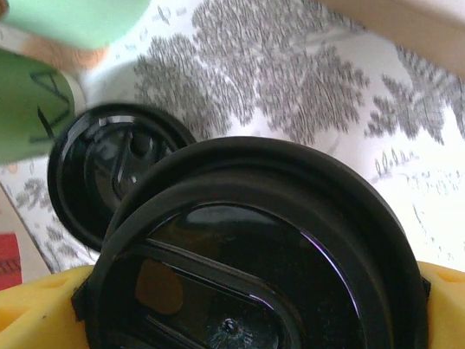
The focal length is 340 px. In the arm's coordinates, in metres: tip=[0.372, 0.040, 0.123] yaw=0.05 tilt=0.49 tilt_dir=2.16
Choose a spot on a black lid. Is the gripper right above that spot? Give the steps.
Black lid: pixel (103, 153)
Spot straight below the gripper: (251, 280)
Offset right in the image: about -0.114 m
Offset up in the image: about 0.034 m
Image right, in the arm's axes = (cos(yaw), sin(yaw)) = (cos(0.05), sin(0.05)) = (0.999, 0.050)
Image up, in the arm's axes = (-sin(yaw), cos(yaw)) = (-0.050, 0.999)
Move = offset right * image right + offset up * image up = -0.114 * (0.999, 0.050) + 0.034 * (-0.050, 0.999) = (-0.116, 0.028) m
New position = tip + move = (0.372, 0.040) + (-0.116, 0.028) = (0.256, 0.068) m
Length of the move = sqrt((-0.116)^2 + 0.028^2) = 0.119 m
Lined up (within 0.02 m)? 0.119 >= 0.02, so no
